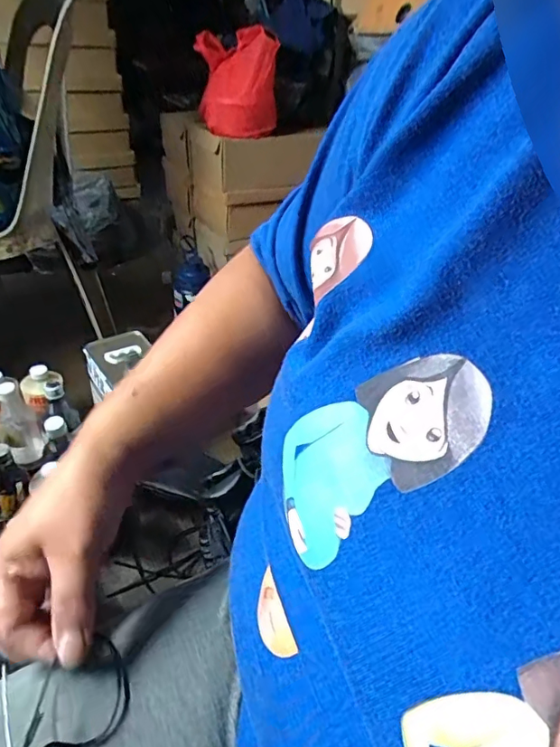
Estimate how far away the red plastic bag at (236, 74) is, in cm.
100.9
